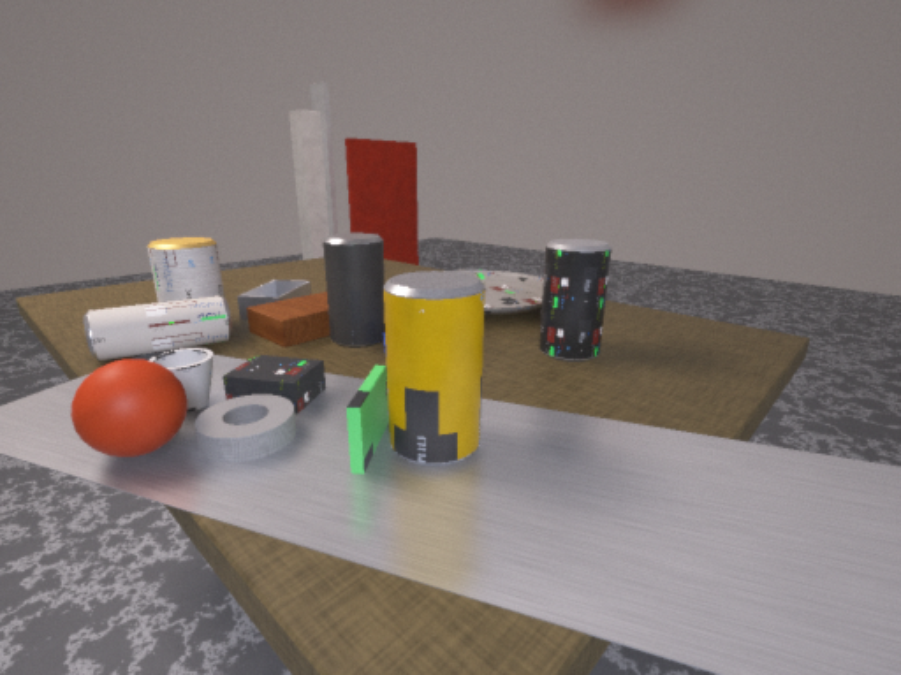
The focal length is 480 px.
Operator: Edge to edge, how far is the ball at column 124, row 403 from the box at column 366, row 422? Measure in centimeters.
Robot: 12.3
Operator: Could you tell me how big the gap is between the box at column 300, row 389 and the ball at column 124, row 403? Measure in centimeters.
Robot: 4.1
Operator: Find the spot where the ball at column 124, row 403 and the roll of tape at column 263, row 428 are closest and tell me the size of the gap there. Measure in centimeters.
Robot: 0.7
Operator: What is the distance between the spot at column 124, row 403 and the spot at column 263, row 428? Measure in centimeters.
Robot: 8.4
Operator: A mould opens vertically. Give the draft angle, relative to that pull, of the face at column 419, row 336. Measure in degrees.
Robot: 0
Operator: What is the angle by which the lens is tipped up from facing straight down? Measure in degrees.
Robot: 71
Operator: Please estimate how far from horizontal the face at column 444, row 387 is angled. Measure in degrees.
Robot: 90
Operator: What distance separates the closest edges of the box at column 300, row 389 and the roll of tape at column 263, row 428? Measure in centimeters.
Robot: 0.7
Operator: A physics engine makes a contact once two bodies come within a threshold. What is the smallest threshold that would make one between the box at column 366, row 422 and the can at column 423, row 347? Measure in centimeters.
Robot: 0.8
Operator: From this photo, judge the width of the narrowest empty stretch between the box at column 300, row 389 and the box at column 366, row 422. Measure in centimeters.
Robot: 6.8
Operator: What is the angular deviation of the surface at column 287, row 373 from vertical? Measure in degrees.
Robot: 89
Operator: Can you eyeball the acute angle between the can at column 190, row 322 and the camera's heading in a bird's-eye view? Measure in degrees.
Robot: 58
